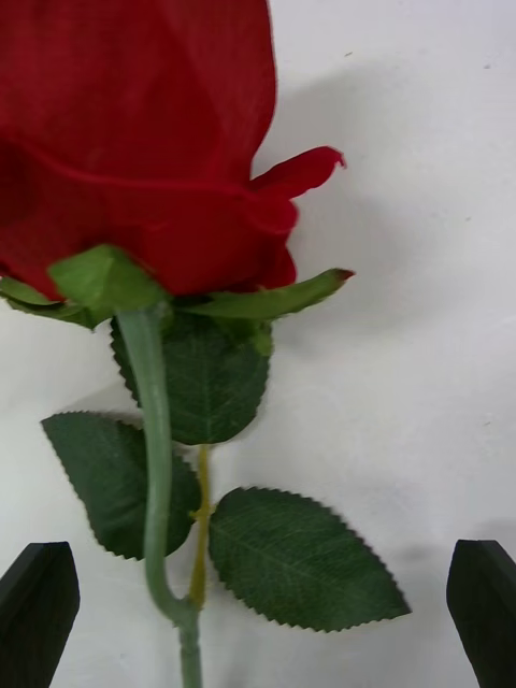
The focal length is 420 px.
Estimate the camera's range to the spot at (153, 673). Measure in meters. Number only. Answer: 0.131
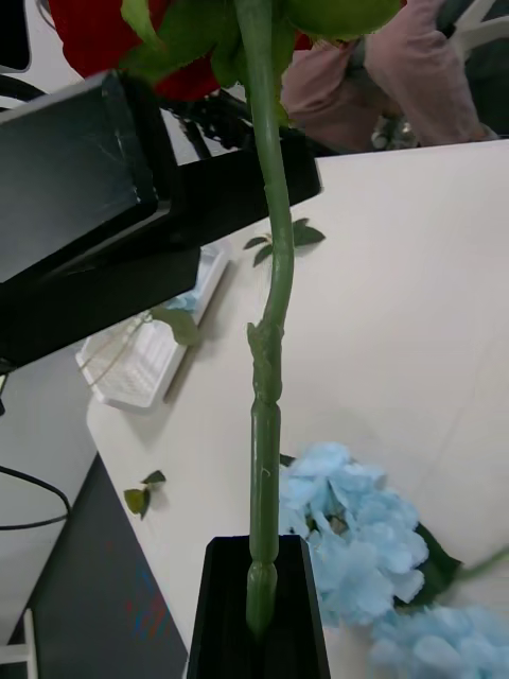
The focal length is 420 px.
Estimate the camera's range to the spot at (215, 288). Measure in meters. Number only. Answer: 0.801
